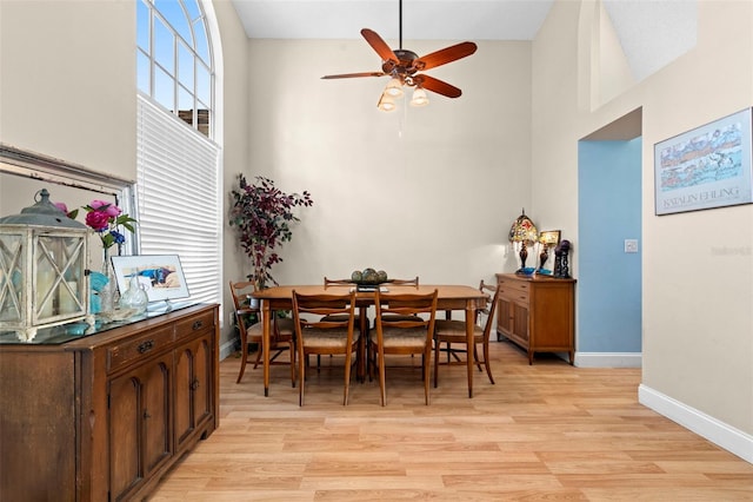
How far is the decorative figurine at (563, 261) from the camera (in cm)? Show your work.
Opposite edges: (564, 239), (561, 277)
True size: about 38.3 cm
Size in the image = sqrt((564 - 561)^2 + (277 - 239)^2) = 38 px
Focal length: about 430 px
Depth = focal length * true size / size in the image = 430 * 38.3 / 38 = 433.4 cm
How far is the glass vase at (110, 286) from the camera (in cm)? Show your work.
Opposite edges: (110, 250), (110, 315)
True size: about 28.6 cm
Size in the image = 315 - 250 = 65 px
Depth = focal length * true size / size in the image = 430 * 28.6 / 65 = 189.2 cm
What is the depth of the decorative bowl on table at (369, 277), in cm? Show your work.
Opposite edges: (350, 280), (387, 277)
True size: about 31.5 cm
Size in the image = sqrt((387 - 350)^2 + (280 - 277)^2) = 37 px
Depth = focal length * true size / size in the image = 430 * 31.5 / 37 = 366.1 cm
